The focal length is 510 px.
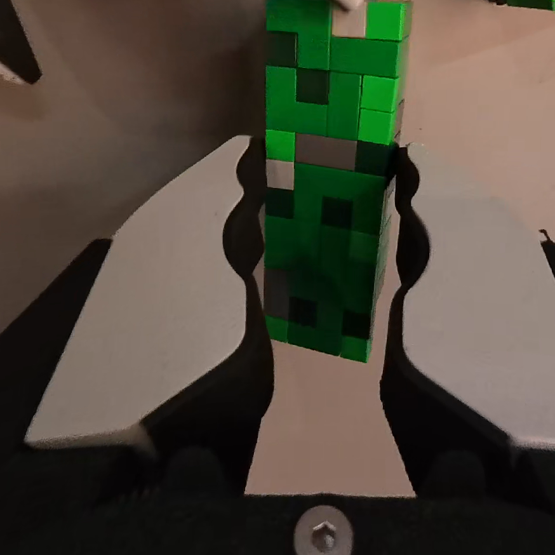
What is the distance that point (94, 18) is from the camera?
0.171m

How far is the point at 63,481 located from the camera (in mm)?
65

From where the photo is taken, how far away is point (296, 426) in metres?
0.278

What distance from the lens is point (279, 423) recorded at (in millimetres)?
277

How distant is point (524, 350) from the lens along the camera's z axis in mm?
73

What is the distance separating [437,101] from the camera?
184 millimetres

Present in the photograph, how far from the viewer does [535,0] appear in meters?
0.129

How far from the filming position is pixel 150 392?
7.3 cm

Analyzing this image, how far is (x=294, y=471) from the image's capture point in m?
0.297
